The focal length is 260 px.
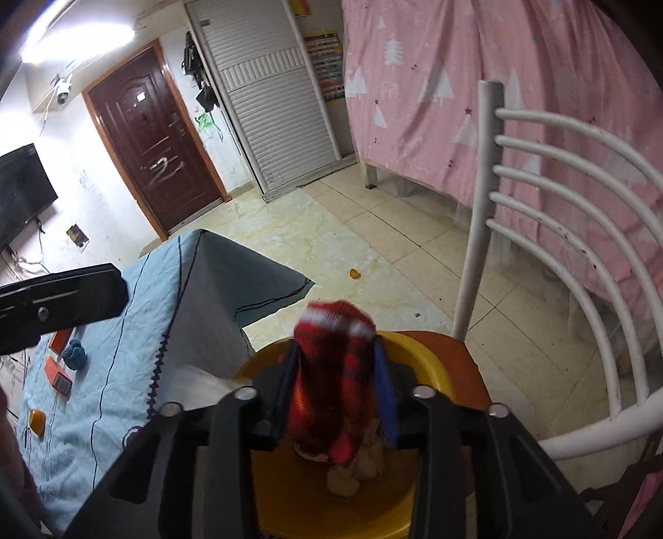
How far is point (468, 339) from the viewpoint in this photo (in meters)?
0.854

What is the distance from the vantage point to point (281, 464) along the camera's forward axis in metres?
0.284

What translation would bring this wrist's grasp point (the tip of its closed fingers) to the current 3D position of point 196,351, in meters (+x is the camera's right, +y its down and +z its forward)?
(-0.130, 0.028, 0.081)

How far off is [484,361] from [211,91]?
232.2 cm

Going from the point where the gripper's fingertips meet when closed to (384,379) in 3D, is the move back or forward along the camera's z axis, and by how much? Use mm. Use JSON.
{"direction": "back", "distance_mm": 42}

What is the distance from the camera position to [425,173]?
1162 millimetres

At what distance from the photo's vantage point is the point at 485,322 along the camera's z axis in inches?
34.40

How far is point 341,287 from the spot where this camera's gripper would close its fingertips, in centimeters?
108.5

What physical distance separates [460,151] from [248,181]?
2.188 m

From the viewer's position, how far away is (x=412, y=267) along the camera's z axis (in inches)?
46.36

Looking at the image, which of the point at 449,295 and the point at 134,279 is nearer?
the point at 134,279

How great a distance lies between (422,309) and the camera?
100.8cm

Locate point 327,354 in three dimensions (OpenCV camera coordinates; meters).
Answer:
(-0.002, 0.033, 0.114)

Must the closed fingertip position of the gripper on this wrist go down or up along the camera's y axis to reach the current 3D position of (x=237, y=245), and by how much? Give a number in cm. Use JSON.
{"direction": "up", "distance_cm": 9.0}

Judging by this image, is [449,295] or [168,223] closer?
[449,295]

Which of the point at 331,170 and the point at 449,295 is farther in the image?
the point at 331,170

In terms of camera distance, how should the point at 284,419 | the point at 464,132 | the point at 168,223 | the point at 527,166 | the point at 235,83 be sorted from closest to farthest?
the point at 284,419
the point at 527,166
the point at 464,132
the point at 235,83
the point at 168,223

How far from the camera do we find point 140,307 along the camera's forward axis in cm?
20.4

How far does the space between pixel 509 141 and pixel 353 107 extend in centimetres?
151.6

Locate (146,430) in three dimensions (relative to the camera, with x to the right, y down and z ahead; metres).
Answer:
(-0.056, 0.044, 0.052)

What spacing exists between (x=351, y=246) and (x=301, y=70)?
5.069 feet

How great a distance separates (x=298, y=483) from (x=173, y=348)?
26.9 centimetres

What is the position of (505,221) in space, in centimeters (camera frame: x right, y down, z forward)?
(69.4, -24.8, 83.1)

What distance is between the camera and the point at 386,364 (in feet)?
0.316

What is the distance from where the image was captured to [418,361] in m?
0.221

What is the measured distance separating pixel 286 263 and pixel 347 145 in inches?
55.68

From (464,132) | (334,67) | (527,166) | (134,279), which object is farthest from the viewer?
(334,67)
